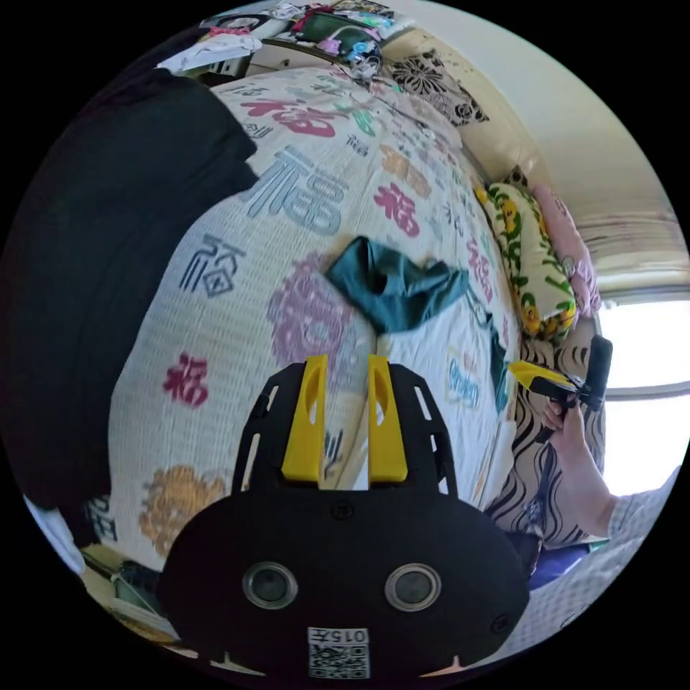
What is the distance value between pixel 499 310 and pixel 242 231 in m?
0.827

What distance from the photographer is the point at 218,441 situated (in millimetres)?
167

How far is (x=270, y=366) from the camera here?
0.651 ft

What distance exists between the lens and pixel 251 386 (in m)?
0.188

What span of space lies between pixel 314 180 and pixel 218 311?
24.0cm

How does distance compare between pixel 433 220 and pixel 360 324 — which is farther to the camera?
pixel 433 220

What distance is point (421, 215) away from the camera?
369mm

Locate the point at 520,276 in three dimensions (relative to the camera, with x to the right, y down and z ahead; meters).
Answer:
(0.869, -0.382, 0.748)

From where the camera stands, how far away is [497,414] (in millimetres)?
564

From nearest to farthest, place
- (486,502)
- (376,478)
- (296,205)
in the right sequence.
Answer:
(376,478)
(296,205)
(486,502)

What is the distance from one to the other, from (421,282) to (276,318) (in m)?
0.242

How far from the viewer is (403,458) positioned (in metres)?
0.065

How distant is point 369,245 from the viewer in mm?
262

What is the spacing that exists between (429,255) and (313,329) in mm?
304

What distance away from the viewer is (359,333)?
0.849ft

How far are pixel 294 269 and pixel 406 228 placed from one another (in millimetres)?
252

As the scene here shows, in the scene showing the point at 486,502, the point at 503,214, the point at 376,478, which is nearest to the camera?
the point at 376,478

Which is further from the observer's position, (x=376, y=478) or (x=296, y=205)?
(x=296, y=205)

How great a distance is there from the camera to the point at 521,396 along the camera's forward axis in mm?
785

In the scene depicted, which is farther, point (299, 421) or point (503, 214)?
point (503, 214)

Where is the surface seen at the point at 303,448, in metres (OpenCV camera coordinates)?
(-0.016, 0.035, 0.068)

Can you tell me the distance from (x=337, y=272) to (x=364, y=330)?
8.3 cm

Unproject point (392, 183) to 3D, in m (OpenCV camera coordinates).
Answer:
(0.094, -0.354, 0.330)
